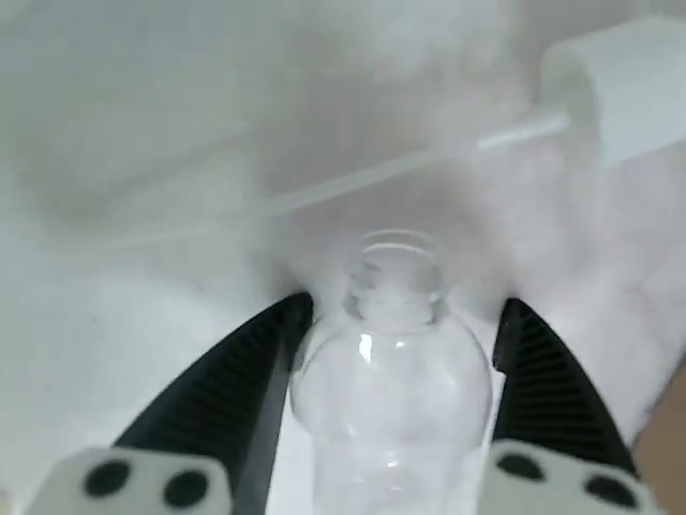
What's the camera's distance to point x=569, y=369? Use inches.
Looking through the camera, point x=569, y=369 is about 4.0 in away.
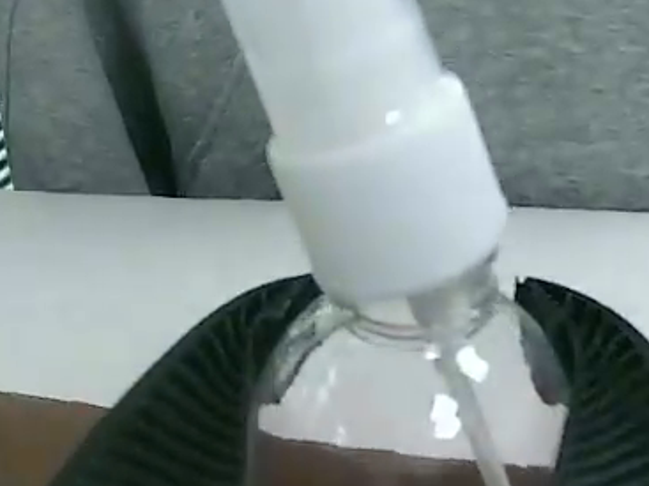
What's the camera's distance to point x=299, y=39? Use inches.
Looking through the camera, point x=299, y=39 is about 3.6 in away.
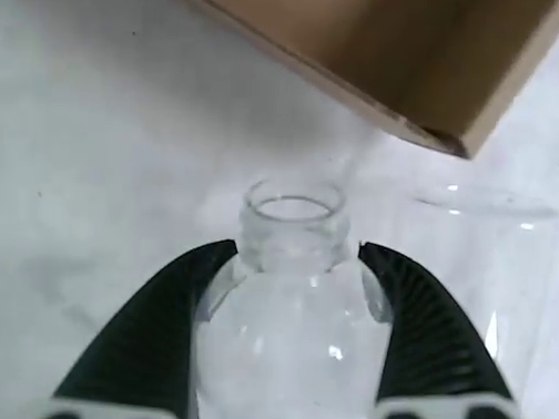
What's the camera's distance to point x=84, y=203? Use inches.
Looking through the camera, point x=84, y=203 is about 5.9 in away.
